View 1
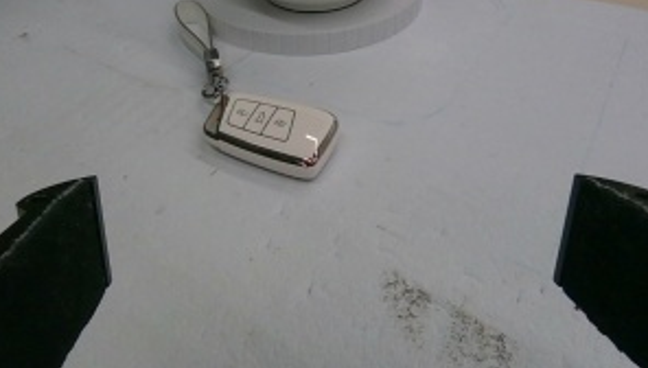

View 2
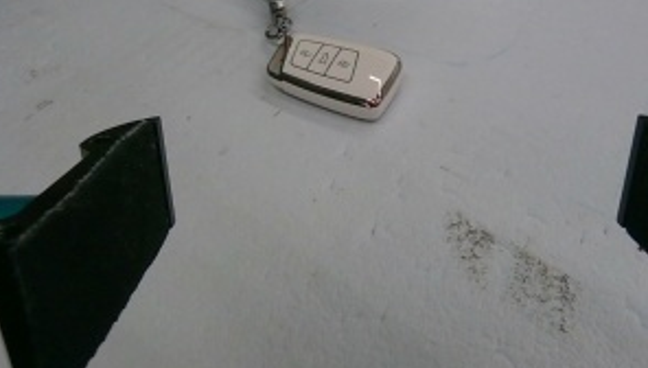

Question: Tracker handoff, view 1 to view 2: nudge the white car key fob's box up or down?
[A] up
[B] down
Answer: A

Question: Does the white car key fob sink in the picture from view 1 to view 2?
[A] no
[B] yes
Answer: A

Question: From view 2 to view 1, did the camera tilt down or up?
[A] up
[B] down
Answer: A

